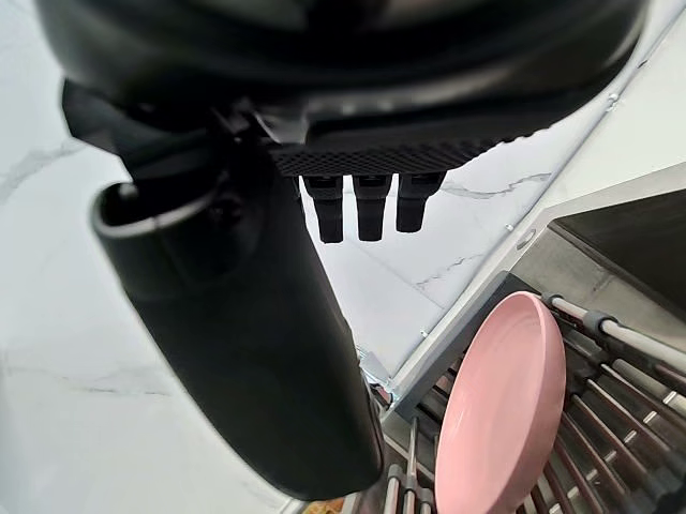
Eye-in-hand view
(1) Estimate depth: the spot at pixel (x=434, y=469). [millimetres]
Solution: Around 314 millimetres.
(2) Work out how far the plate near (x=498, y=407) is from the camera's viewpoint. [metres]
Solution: The plate near (x=498, y=407) sits about 0.273 metres away.
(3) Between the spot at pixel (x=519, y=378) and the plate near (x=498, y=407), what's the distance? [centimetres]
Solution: That's roughly 4.0 centimetres.
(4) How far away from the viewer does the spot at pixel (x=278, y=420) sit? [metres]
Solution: Looks like 0.065 metres.
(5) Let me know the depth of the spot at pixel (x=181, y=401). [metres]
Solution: 0.581 metres from the camera.
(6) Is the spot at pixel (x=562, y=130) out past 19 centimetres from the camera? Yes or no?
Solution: Yes.
